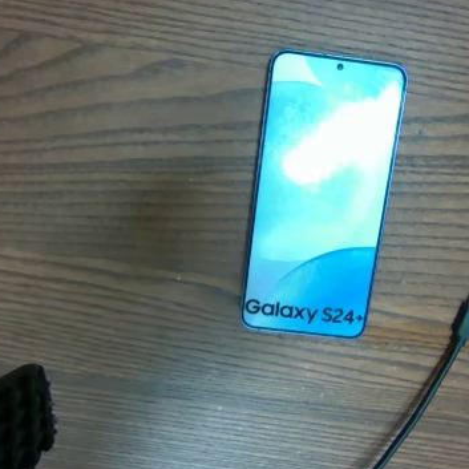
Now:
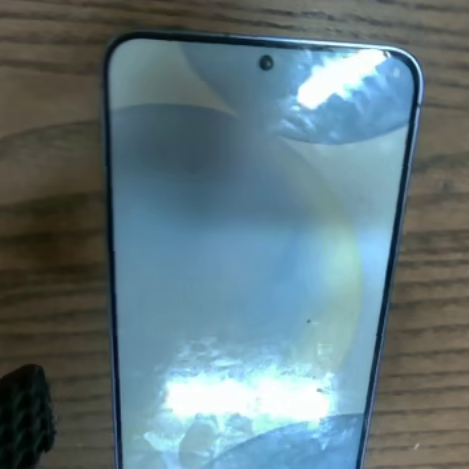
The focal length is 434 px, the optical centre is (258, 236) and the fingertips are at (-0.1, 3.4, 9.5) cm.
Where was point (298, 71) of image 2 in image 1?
[354, 71]
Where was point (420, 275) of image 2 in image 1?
[406, 178]
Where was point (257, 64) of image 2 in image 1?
[336, 67]
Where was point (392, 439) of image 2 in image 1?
[390, 275]
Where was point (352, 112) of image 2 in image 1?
[377, 91]
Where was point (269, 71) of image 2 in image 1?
[341, 70]
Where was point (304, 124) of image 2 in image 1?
[354, 95]
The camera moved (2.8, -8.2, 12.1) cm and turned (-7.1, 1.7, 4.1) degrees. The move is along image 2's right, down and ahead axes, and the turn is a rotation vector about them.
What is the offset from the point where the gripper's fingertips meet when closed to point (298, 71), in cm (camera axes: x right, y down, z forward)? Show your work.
Match in image 1: (354, 71)
Lens distortion: small
Corrected for the turn = (354, 71) rotated by (7.1, -1.7, -4.1) degrees = (331, 1)
Parallax in y = 1 - 71 = -70 px
Pixels from centre = 1 - 236 = -235 px
Depth = (focal length * move down - pixels from centre * move ahead) / parallax = (434 * (-8.2) - (-235) * 12.1) / (-70) = (-3558.8 - (-2843.5)) / (-70) = -715.3 / (-70) = 10.2 cm
Right of the camera = (x - centre x) * depth / focal length = (298 - 258) * 10.2 / 434 = 0.9 cm
Down from the camera = (y - centre y) * depth / focal length = (71 - 236) * 10.2 / 434 = -3.9 cm
Offset = (right, down, depth) - fingertips = (0.9, -3.9, 10.2) - (-0.1, 3.4, 9.5) = (1.0, -7.3, 0.7) cm
Between the fingers? no
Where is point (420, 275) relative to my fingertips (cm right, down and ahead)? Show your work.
Match in image 1: (406, 178)
Lens distortion: small
Corrected for the turn = (406, 178) rotated by (7.1, -1.7, -4.1) degrees = (389, 113)
Parallax in y = 113 - 275 = -162 px
Pixels from centre = 113 - 236 = -123 px
Depth = (focal length * move down - pixels from centre * move ahead) / parallax = (434 * (-8.2) - (-123) * 12.1) / (-162) = (-3558.8 - (-1488.3)) / (-162) = -2070.5 / (-162) = 12.8 cm
Right of the camera = (x - centre x) * depth / focal length = (420 - 258) * 12.8 / 434 = 4.8 cm
Down from the camera = (y - centre y) * depth / focal length = (275 - 236) * 12.8 / 434 = 1.2 cm
Offset = (right, down, depth) - fingertips = (4.8, 1.2, 12.8) - (-0.1, 3.4, 9.5) = (4.9, -2.2, 3.3) cm
Between the fingers? no
